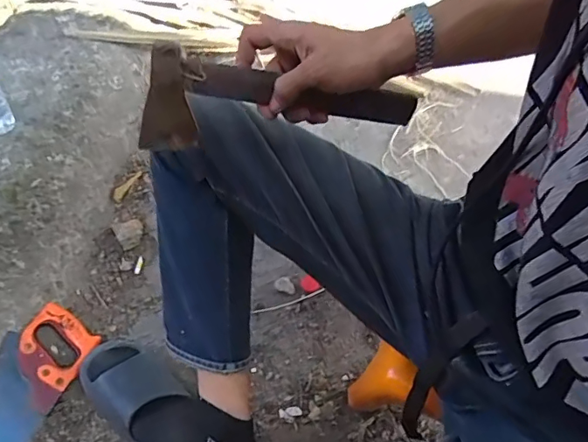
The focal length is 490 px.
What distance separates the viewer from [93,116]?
3.325ft

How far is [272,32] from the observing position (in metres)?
0.464

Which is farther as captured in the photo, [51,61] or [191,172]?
[51,61]

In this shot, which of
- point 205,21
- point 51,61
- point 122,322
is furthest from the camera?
point 205,21

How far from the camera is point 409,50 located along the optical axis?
461 millimetres

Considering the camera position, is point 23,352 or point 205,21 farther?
point 205,21

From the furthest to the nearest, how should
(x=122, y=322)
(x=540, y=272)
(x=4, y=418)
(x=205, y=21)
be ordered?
(x=205, y=21) → (x=122, y=322) → (x=4, y=418) → (x=540, y=272)

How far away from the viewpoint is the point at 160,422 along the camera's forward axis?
69.4 cm

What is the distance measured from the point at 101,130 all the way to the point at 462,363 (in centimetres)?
84.9

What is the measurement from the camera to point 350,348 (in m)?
0.831

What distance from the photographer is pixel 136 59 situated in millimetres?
1119

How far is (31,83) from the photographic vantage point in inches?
39.38

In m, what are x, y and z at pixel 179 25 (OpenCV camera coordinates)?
(-0.261, -0.439, 1.147)

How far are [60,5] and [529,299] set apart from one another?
1.137 metres

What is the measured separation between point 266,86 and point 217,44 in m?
0.744

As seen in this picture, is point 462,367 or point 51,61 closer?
point 462,367

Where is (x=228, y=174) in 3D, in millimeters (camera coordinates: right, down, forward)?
(-80, -55, 601)

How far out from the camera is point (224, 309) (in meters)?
0.643

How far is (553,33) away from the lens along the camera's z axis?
0.358 m

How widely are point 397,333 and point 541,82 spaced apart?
0.985 feet

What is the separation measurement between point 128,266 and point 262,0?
70.4 centimetres

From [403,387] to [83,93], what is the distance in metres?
0.835

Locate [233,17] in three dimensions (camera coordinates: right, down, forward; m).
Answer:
(-0.139, -0.458, 1.155)
